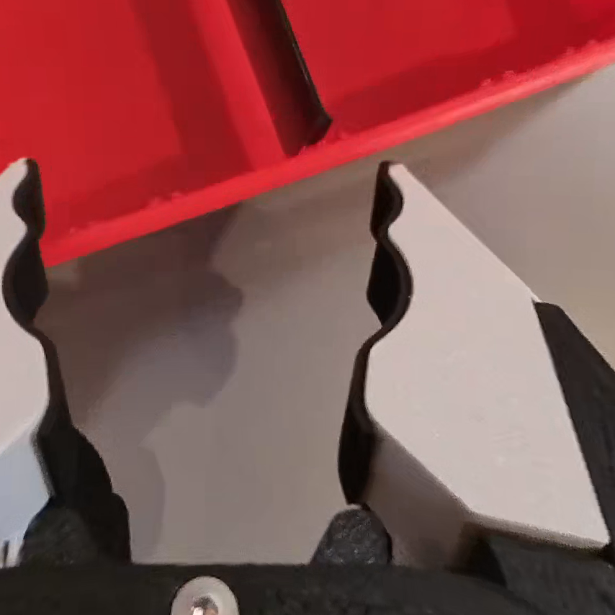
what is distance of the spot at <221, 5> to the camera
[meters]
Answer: 0.215m
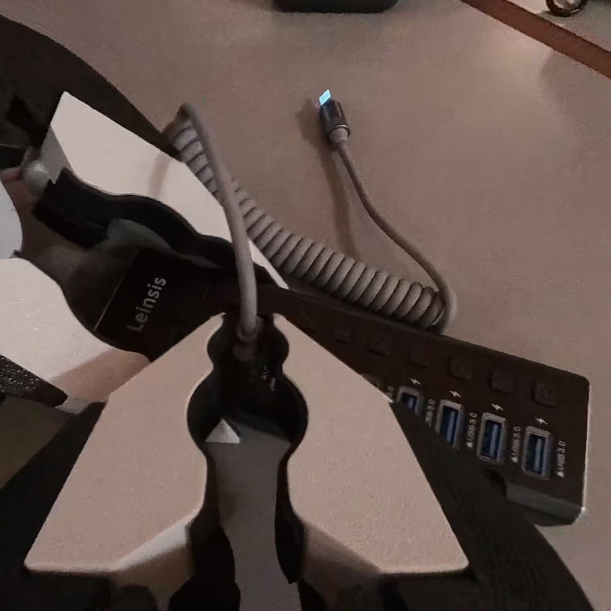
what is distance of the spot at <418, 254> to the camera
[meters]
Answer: 0.185m
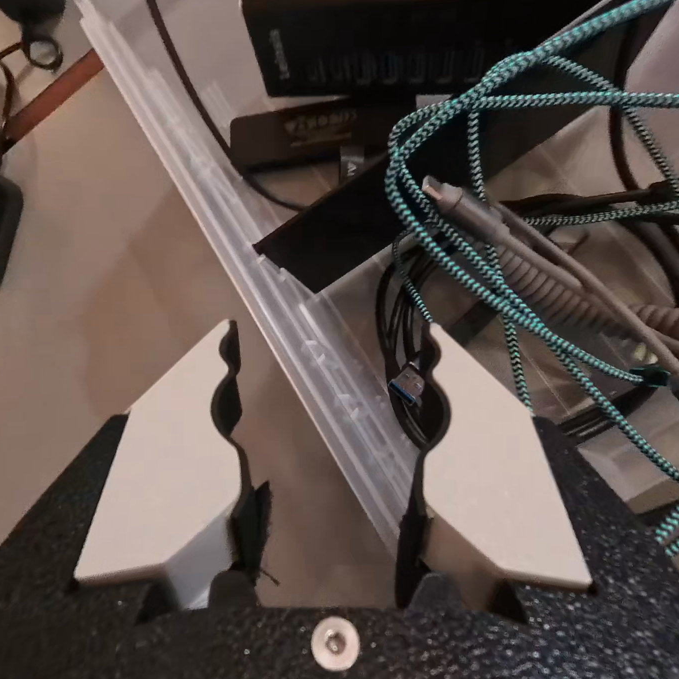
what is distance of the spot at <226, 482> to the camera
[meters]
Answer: 0.073m
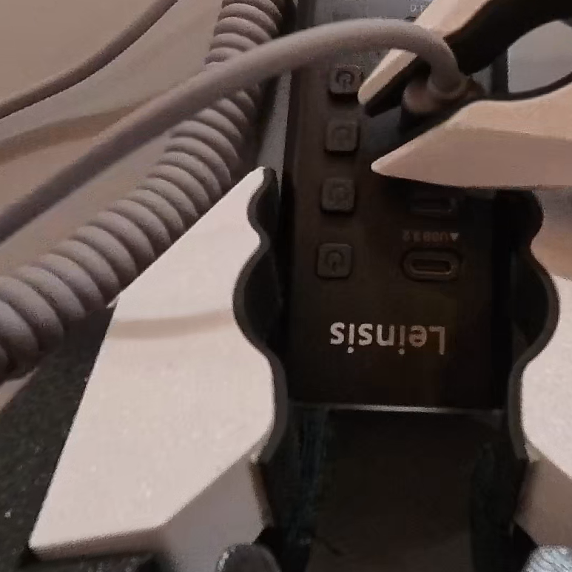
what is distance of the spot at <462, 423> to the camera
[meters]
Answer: 0.134m
